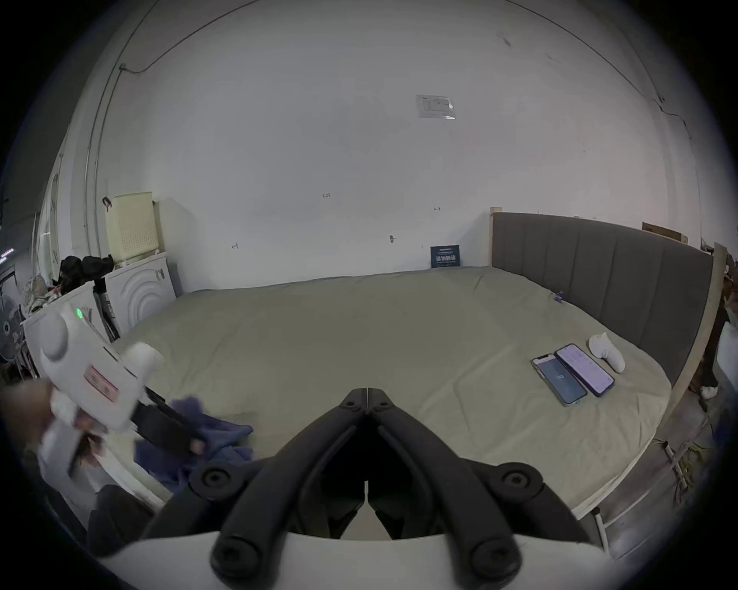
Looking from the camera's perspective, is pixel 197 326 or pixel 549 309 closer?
pixel 549 309

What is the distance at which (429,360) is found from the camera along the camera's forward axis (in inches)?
17.88

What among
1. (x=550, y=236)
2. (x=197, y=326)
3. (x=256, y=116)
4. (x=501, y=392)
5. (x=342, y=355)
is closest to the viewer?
(x=501, y=392)

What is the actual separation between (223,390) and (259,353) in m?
0.15

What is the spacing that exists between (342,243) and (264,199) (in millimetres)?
548

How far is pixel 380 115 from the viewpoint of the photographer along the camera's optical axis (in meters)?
0.94

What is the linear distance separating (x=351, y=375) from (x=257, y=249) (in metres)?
1.11

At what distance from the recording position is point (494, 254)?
1062 millimetres

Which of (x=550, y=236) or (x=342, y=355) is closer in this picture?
(x=342, y=355)

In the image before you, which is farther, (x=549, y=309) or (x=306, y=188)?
(x=306, y=188)

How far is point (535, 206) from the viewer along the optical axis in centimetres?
107.0

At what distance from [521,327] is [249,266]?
4.654 feet

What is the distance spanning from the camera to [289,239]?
119.2 cm

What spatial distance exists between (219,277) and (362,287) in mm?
1047

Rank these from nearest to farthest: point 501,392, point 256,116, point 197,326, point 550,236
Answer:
point 501,392 < point 550,236 < point 197,326 < point 256,116

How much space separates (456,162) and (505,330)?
1003mm

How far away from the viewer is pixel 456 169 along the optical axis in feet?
3.41

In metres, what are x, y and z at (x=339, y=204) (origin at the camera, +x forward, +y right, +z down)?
(1.127, -0.159, -0.502)

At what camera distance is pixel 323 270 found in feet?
4.10

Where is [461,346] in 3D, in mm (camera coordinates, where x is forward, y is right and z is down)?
(480, 218, 121)

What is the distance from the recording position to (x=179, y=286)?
129.7 cm

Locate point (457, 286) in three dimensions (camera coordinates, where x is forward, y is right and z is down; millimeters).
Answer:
(852, 366, -38)

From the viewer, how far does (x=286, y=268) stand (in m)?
1.25
